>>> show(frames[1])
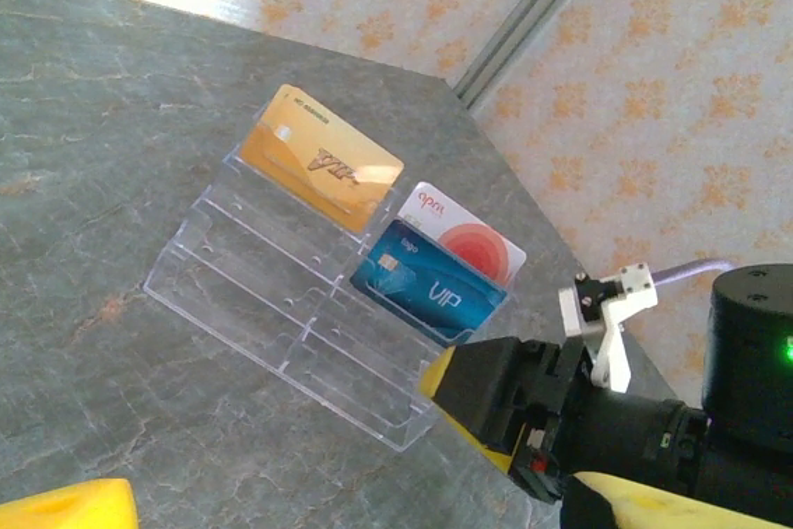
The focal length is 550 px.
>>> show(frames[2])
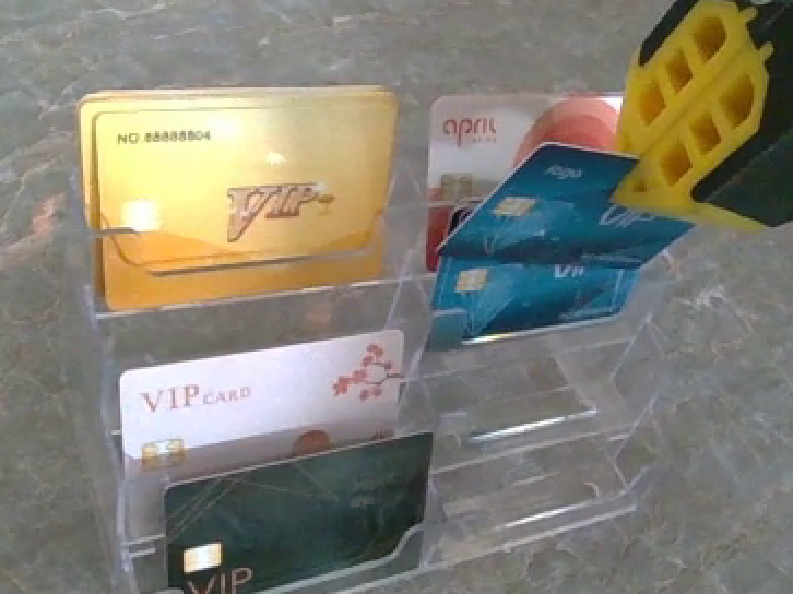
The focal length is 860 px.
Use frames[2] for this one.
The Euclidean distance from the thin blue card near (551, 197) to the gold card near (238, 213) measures 8.8 cm.
